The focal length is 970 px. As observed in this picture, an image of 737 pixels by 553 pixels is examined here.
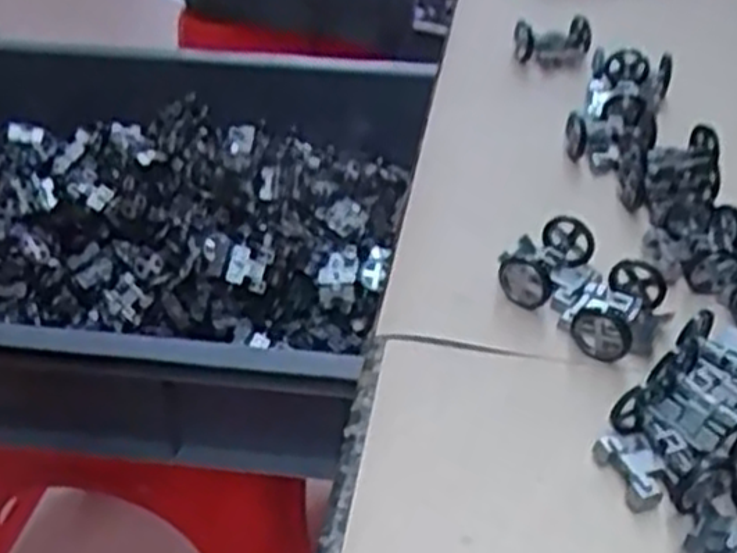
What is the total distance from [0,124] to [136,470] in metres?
0.328

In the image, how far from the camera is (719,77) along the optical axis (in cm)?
99.8

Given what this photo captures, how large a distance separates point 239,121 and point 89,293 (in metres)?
0.238

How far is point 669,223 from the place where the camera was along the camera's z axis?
20.12 inches

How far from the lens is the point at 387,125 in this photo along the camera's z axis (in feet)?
3.024

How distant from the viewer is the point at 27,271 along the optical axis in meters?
0.743

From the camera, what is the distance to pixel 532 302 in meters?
0.466

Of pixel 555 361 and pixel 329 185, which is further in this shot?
pixel 329 185

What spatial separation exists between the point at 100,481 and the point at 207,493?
0.088 m

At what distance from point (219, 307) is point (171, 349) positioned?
116 millimetres

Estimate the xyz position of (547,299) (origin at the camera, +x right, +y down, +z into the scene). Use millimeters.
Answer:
(86, 11, 466)

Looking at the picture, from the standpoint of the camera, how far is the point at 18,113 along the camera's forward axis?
2.778ft

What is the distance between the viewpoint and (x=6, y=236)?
30.15 inches

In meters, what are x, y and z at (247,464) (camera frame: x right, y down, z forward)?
(-0.087, 0.136, 0.693)

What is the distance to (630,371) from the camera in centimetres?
43.5

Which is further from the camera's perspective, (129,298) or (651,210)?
(129,298)

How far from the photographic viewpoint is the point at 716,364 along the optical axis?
1.400ft

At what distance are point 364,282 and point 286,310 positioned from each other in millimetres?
65

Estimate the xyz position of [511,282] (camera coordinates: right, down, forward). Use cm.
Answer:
(6.9, 0.3, 47.0)

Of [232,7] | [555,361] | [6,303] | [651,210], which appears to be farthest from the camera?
[232,7]

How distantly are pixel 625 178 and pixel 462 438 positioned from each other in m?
0.196

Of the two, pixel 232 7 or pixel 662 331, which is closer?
pixel 662 331

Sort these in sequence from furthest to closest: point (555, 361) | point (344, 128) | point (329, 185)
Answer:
point (344, 128) → point (329, 185) → point (555, 361)
